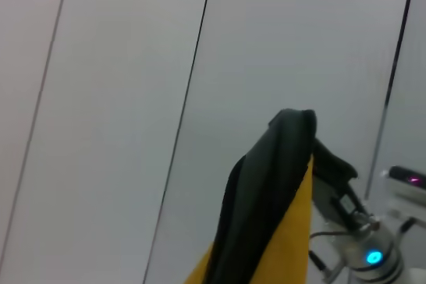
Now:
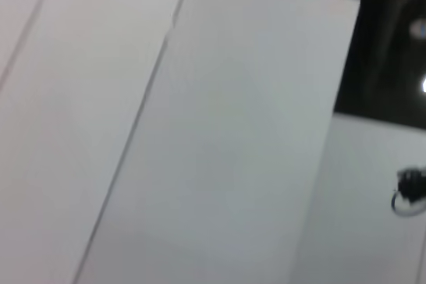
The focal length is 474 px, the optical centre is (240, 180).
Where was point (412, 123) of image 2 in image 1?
out of view
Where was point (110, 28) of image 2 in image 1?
out of view
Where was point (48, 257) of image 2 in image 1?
[139, 159]
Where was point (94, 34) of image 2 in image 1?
out of view
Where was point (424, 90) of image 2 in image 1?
out of view
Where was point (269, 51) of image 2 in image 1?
out of view
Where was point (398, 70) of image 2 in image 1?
out of view
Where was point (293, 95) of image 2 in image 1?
out of view
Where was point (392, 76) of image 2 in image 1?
out of view
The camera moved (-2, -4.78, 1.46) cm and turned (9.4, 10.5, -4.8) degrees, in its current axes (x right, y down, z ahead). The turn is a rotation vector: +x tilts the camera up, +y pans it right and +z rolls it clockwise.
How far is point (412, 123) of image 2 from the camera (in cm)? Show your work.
Match in image 1: out of view, so can't triangulate
Estimated depth ≈ 389.8 cm
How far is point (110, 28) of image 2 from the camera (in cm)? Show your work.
Match in image 1: out of view, so can't triangulate
Estimated depth ≈ 83.1 cm
